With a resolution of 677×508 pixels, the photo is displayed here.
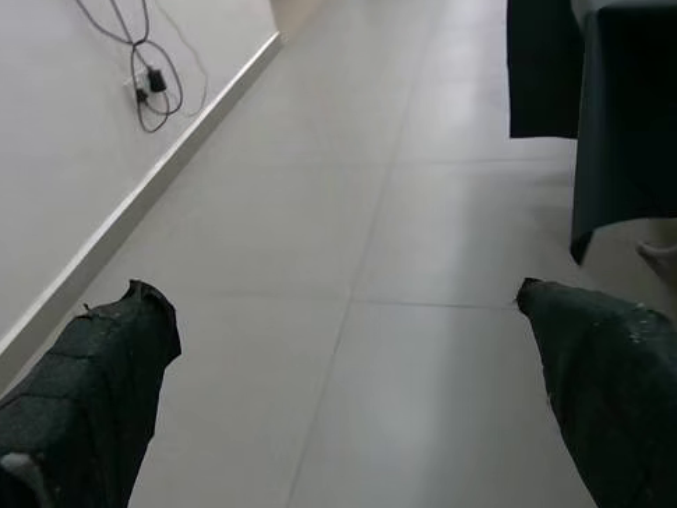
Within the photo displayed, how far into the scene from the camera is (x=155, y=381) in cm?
9.4

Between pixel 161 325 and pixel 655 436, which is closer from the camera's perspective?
pixel 655 436

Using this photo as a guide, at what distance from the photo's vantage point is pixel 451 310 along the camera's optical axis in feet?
3.554

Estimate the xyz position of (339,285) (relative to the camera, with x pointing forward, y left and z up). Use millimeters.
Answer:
(1181, 2, -64)

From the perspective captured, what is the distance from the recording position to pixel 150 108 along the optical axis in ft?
5.011

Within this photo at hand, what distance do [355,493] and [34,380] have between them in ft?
2.839

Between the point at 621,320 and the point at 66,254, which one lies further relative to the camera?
the point at 66,254

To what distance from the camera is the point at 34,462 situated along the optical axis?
0.199ft

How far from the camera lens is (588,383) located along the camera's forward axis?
8.4 cm

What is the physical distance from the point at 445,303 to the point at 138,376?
3.428 feet

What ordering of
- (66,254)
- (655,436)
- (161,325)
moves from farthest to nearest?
(66,254)
(161,325)
(655,436)

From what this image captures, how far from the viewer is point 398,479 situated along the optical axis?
87.1cm

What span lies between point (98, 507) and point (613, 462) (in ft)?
0.225

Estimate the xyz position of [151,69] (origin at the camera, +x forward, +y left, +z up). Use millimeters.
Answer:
(1513, 511, 502)

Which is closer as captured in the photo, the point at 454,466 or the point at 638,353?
the point at 638,353

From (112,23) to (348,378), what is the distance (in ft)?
3.417

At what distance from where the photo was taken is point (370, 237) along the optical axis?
1279 mm

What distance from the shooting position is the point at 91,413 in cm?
7.0

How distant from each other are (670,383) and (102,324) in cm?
7.7

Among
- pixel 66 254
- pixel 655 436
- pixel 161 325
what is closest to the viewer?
pixel 655 436

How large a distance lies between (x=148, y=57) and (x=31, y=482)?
162.5cm

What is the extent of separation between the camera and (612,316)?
0.268ft

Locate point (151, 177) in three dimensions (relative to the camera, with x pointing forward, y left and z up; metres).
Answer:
(1.535, 0.516, 0.208)
